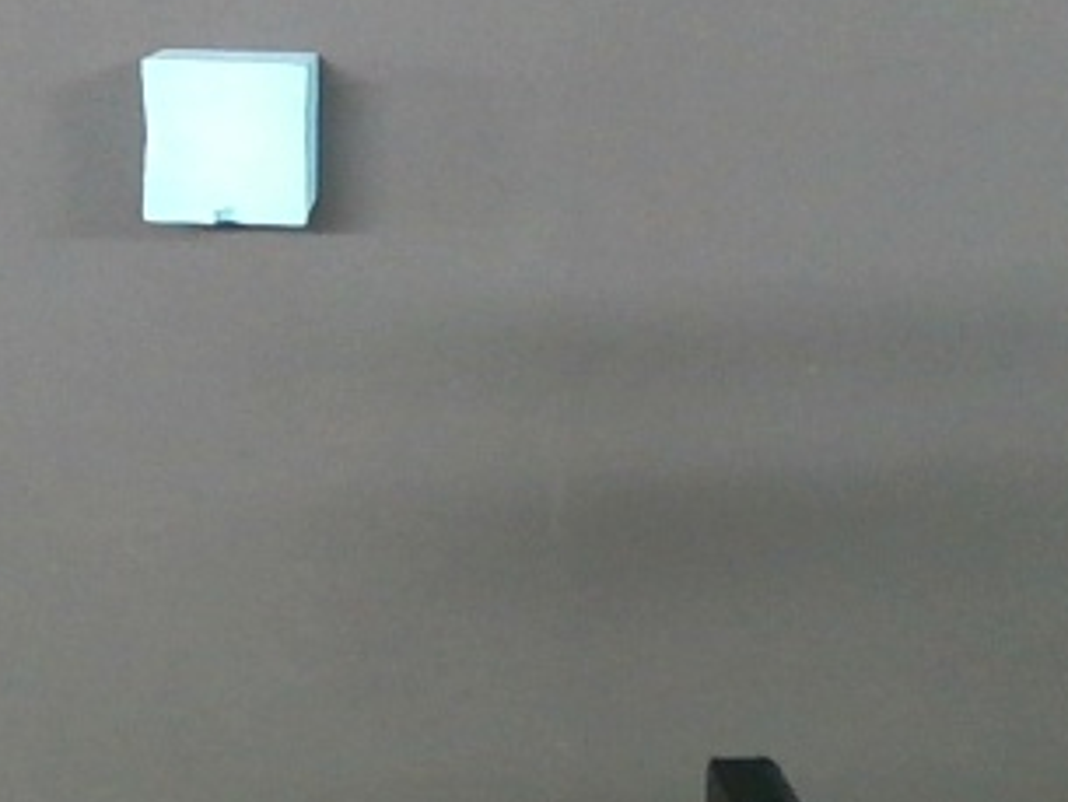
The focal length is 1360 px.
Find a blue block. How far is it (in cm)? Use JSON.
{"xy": [225, 113], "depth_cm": 51.1}
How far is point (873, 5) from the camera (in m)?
0.54
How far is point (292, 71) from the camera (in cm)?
50.7
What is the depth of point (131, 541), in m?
0.59
